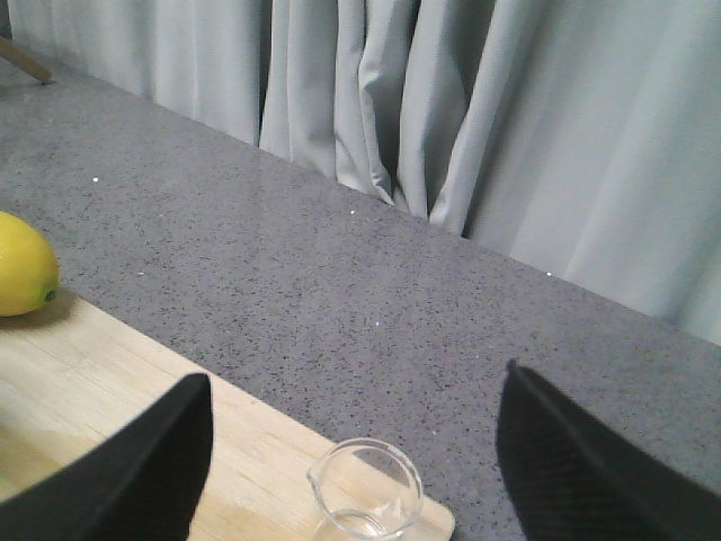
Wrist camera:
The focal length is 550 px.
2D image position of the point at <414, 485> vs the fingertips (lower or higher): Lower.
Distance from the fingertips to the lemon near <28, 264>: 31.6 centimetres.
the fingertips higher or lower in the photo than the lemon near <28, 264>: Lower.
